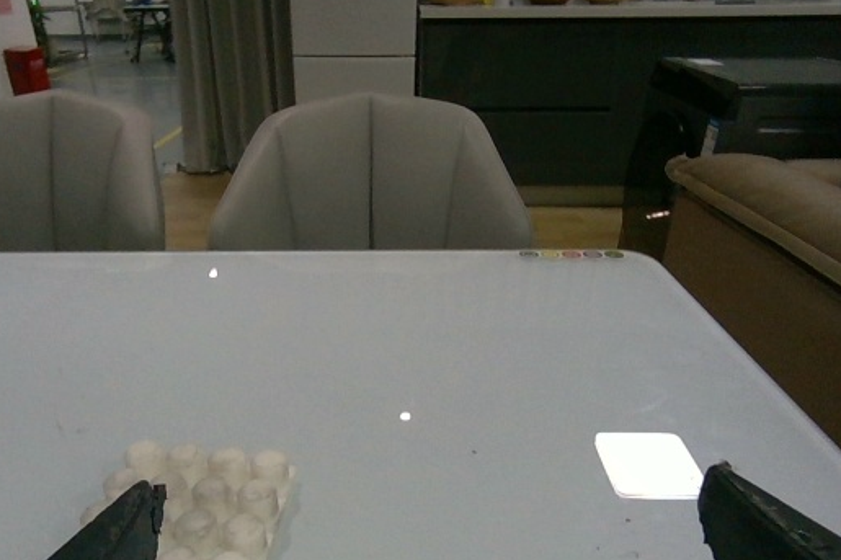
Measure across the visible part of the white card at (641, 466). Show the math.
Actual size ≈ 7.5 cm
Edge pixels: (603, 466), (698, 466)
Size in the image = 698 - 603 = 95 px
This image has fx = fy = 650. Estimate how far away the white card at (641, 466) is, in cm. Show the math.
Distance from the camera = focal length * actual size / size in the image = 650 * 7.5 / 95 = 51.3 cm
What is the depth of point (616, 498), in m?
0.477
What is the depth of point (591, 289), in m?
0.788
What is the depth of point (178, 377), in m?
0.627
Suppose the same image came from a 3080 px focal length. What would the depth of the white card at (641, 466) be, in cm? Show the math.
Distance from the camera = focal length * actual size / size in the image = 3080 * 7.5 / 95 = 243.2 cm
